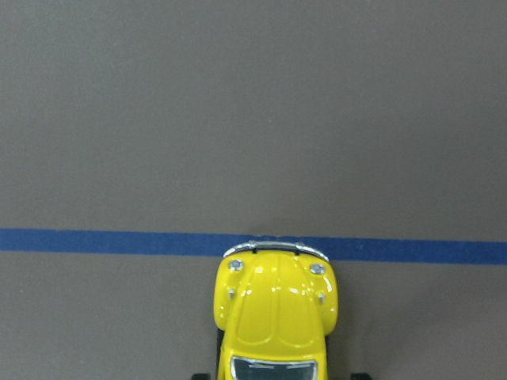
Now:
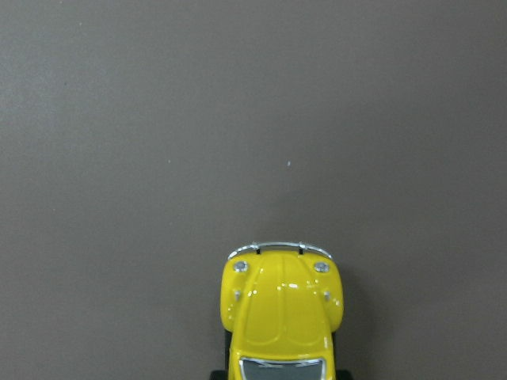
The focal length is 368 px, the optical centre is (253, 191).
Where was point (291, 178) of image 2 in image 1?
out of view
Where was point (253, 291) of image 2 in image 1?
moved
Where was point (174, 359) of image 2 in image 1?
[217, 125]
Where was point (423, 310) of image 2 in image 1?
[488, 104]
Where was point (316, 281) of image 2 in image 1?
moved
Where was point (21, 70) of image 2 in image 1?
out of view
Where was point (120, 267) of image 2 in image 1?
[167, 22]
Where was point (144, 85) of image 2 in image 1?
out of view
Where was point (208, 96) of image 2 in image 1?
out of view
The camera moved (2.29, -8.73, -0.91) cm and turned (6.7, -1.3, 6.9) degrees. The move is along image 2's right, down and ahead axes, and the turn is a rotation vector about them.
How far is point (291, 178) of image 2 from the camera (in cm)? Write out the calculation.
Same point in image 1: out of view, so can't triangulate
Depth ≈ 18.0 cm
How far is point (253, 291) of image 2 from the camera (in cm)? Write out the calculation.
Same point in image 1: it moved, so can't triangulate
Depth ≈ 12.8 cm
